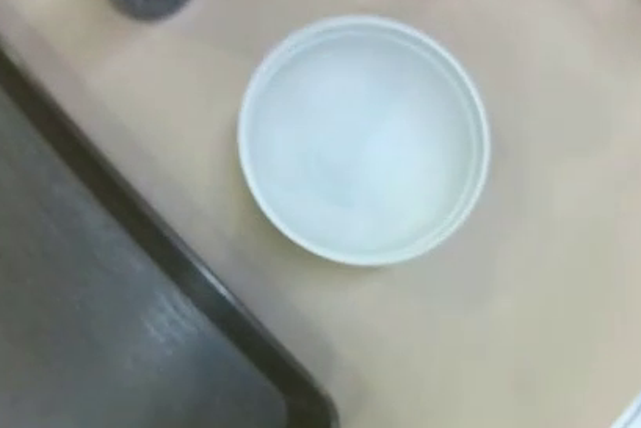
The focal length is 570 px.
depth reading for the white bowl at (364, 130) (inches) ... 10.5
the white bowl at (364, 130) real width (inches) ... 4.5
